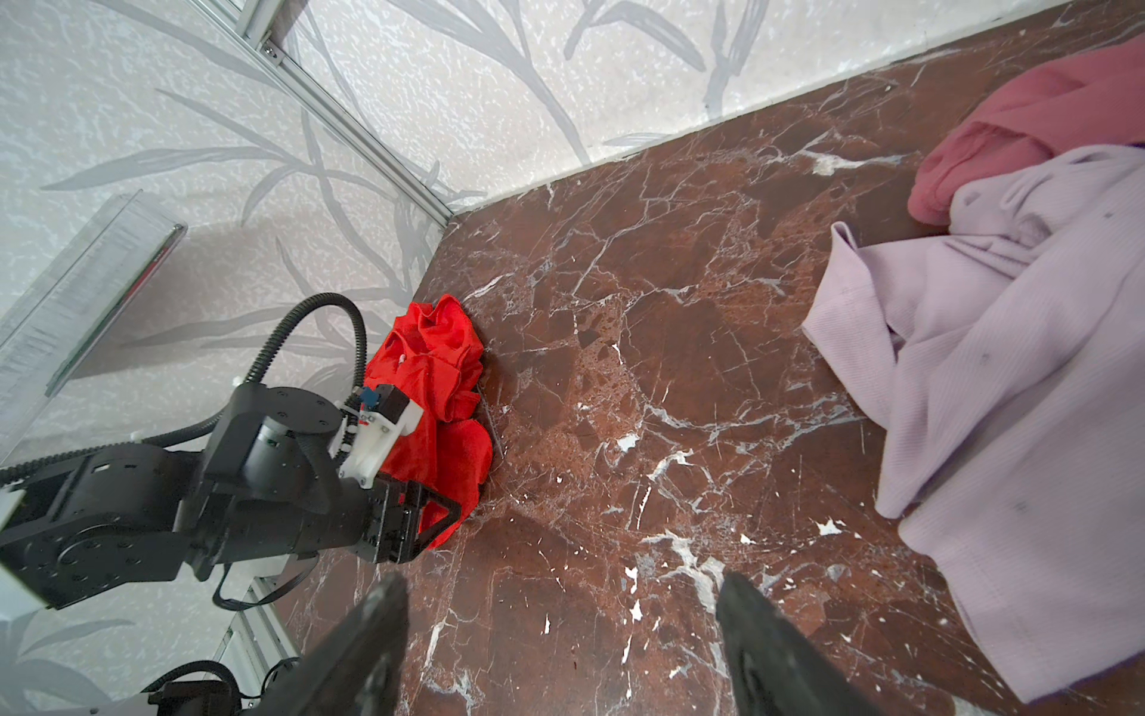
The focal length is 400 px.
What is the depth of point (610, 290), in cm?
46.3
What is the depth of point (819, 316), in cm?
28.7
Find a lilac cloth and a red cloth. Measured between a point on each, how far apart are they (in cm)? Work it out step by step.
Lilac cloth: pixel (999, 386), depth ≈ 18.0 cm
Red cloth: pixel (427, 359), depth ≈ 49.4 cm
Gap in the image plane ≈ 35.8 cm
Depth gap = 49.4 − 18.0 = 31.4 cm
Total distance = √(gap in the image plane² + depth gap²) = √(35.8² + 31.4²) = 47.6 cm
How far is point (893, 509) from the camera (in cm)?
21.2
